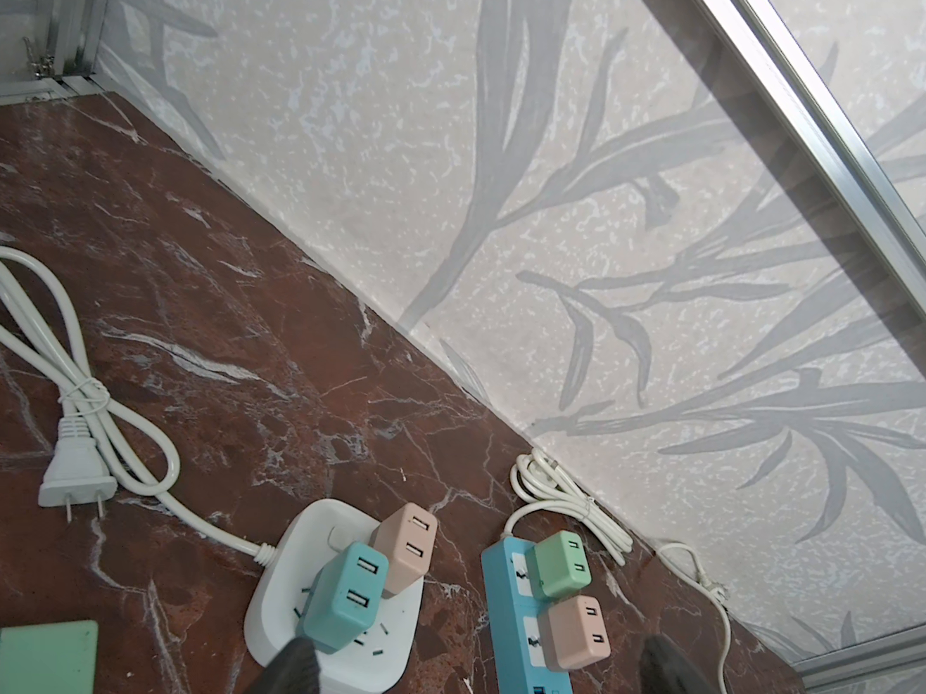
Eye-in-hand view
In comparison to the teal plug near 338,615, how is the beige plug near 573,633 placed relative to the camera: farther or closer? Answer in JSON.

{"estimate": "farther"}

The beige plug near 573,633 stays where it is. Does the teal plug near 338,615 need to be moved left or right to reach it? Answer in JSON.

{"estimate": "right"}

is the white socket block near 362,671 farther than 10 inches from the gripper fingertips, measured straight-line? Answer in JSON.

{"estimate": false}

